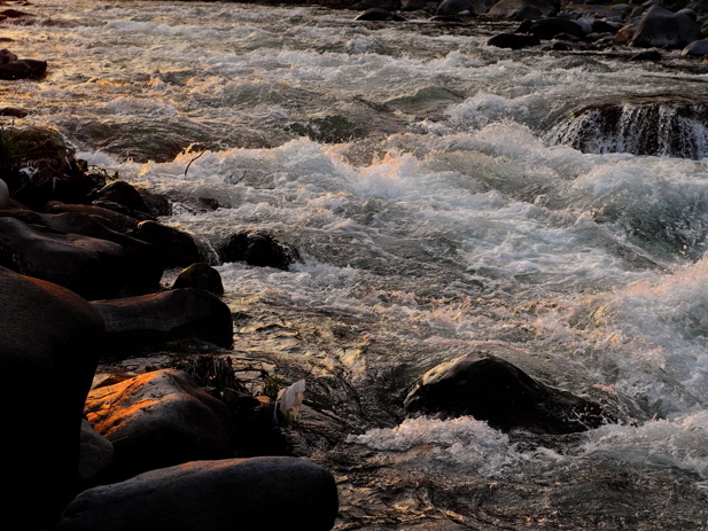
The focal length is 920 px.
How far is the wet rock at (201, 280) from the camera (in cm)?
669.1
